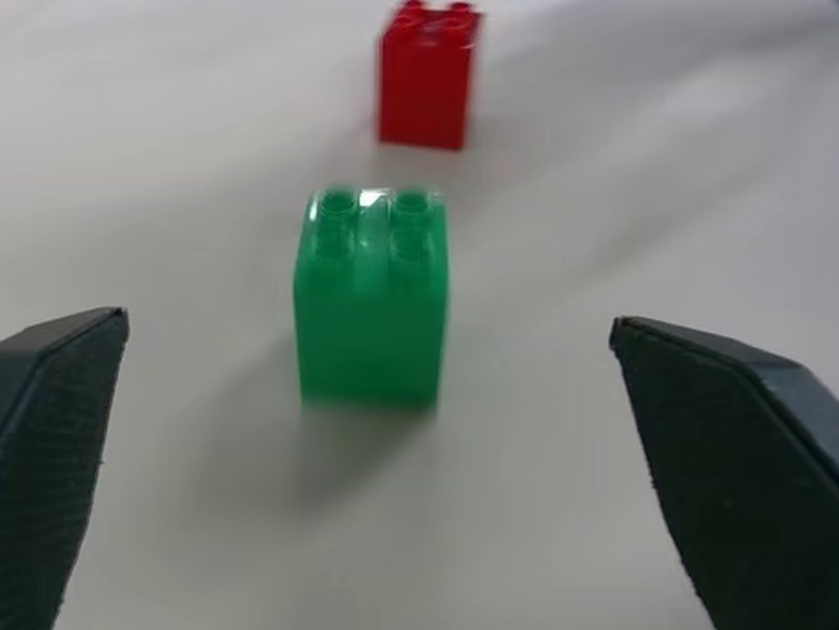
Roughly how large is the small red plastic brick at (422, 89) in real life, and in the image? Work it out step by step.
Actual span ≈ 4.9 cm
Endpoints: (415, 144), (434, 10)
Apparent span = √((434 - 415)² + (144 - 10)²) = 135 px
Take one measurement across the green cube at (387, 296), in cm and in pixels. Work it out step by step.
Actual span ≈ 3.2 cm
Endpoints: (293, 295), (447, 298)
Apparent span = √((447 - 293)² + (298 - 295)²) = 154 px
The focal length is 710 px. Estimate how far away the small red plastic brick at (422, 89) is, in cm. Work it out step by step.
Distance = focal length × actual span / apparent span = 710 × 4.9 / 135 = 25.8 cm
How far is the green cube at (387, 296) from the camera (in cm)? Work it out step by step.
Distance = focal length × actual span / apparent span = 710 × 3.2 / 154 = 14.8 cm
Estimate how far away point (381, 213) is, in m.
0.162
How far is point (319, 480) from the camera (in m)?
0.154
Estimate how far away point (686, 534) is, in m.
0.084
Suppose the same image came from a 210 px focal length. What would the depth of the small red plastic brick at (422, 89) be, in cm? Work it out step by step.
Distance = focal length × actual span / apparent span = 210 × 4.9 / 135 = 7.6 cm
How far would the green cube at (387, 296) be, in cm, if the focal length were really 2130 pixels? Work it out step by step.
Distance = focal length × actual span / apparent span = 2130 × 3.2 / 154 = 44.3 cm
